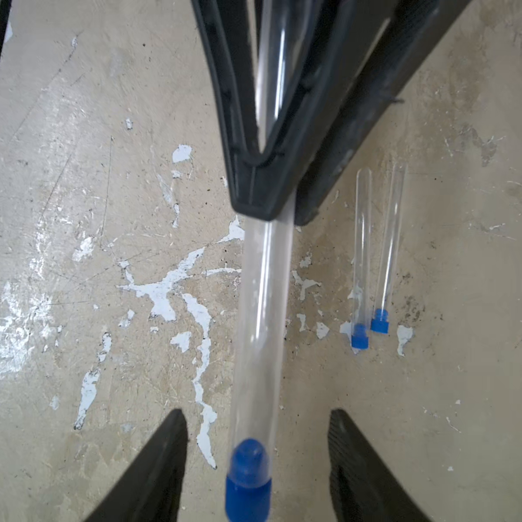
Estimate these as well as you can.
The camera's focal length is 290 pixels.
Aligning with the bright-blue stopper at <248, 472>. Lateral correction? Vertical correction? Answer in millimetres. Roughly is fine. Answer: left by 3 millimetres; down by 7 millimetres
